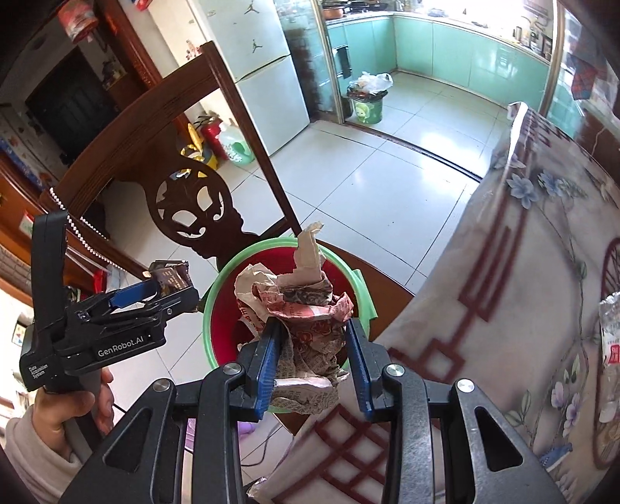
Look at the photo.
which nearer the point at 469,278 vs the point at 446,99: The point at 469,278
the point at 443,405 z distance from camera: 0.06 metres
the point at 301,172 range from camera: 1.38 metres
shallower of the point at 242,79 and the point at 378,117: The point at 242,79
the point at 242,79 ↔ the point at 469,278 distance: 1.42 metres
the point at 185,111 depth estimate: 1.31 metres
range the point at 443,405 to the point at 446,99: 2.40 metres
